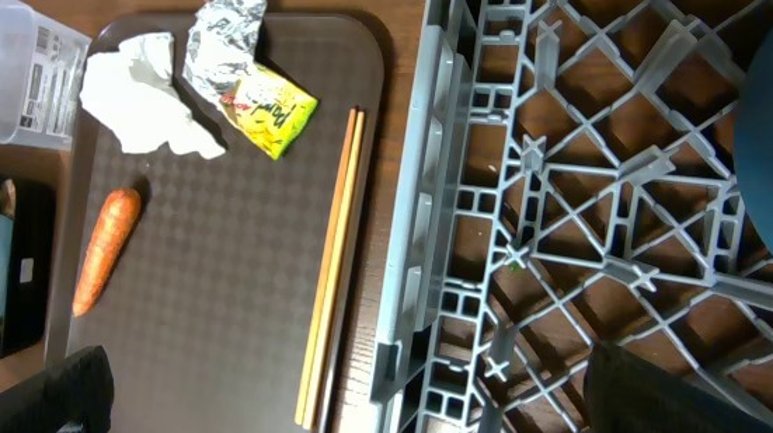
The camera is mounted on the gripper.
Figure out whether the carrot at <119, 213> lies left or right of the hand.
For the carrot at <119, 213>, it's left.

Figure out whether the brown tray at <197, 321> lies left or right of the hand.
For the brown tray at <197, 321>, it's left.

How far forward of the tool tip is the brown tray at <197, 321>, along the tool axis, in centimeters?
24.0cm or so.

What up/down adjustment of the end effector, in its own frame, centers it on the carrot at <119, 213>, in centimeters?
Shift 8.9cm down.

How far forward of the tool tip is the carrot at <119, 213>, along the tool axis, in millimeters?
284mm ahead.

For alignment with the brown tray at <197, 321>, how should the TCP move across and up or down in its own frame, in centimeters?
Move the gripper 13.4cm left and 17.0cm down.

